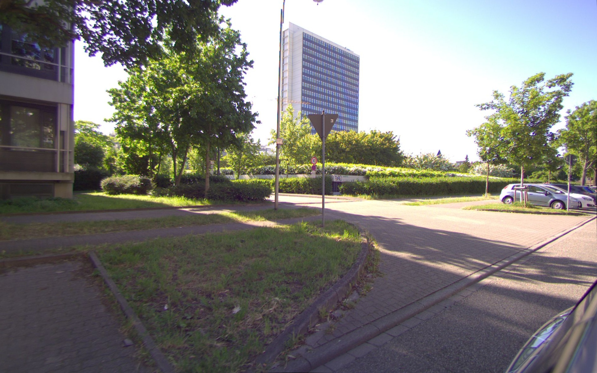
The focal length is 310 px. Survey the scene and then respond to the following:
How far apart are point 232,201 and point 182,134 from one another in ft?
11.8

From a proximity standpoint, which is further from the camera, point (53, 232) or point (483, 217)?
point (483, 217)

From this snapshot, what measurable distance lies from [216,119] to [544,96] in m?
15.8

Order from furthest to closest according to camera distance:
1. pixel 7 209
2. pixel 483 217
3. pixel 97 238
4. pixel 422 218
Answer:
pixel 483 217, pixel 422 218, pixel 7 209, pixel 97 238

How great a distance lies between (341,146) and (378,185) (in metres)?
19.4

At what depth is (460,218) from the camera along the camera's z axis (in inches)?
472

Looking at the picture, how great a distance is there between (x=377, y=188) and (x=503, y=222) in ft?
33.2

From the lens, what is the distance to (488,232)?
9256 millimetres

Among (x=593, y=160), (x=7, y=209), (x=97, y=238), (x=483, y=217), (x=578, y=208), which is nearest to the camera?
(x=97, y=238)

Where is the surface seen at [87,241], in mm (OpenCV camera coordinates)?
(-4034, 1090, 6020)

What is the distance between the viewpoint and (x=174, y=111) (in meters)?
14.5

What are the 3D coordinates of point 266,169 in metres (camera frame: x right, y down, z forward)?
(-3.07, -1.42, 33.10)

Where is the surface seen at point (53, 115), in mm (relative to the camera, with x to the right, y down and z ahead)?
(-11120, -2994, 14240)

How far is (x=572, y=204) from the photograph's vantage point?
1686 cm

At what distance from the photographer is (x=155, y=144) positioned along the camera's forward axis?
20177mm

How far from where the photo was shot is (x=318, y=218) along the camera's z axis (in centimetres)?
957

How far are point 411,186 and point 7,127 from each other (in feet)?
79.9

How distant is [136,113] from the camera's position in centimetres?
1691

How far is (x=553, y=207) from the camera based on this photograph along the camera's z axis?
1750cm

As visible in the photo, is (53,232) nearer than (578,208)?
Yes

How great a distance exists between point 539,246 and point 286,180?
2035 centimetres

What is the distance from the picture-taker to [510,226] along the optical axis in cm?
1083

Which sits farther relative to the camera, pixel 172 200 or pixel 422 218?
pixel 172 200
